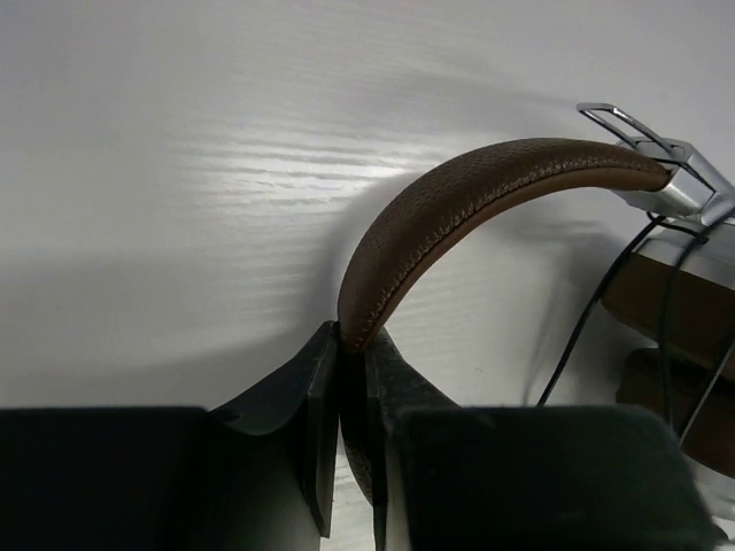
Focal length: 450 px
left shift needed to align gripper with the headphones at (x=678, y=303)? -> no
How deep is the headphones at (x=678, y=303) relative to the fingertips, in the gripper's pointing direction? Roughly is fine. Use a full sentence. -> For the fingertips to be even with the headphones at (x=678, y=303), the arm must advance 1 centimetre.
